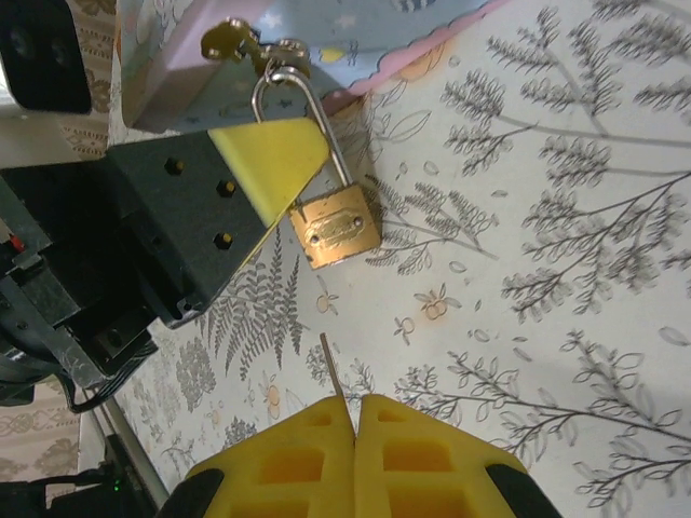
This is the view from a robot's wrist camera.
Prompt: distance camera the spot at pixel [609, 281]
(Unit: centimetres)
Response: 10.7 cm

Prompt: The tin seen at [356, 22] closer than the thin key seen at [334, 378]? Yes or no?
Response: yes

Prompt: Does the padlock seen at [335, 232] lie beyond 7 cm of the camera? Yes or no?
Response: yes

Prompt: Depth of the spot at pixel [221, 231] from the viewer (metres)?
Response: 0.137 m

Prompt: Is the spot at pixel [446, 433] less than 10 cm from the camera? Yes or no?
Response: yes

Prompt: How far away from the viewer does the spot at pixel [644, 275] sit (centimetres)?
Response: 10.1 cm

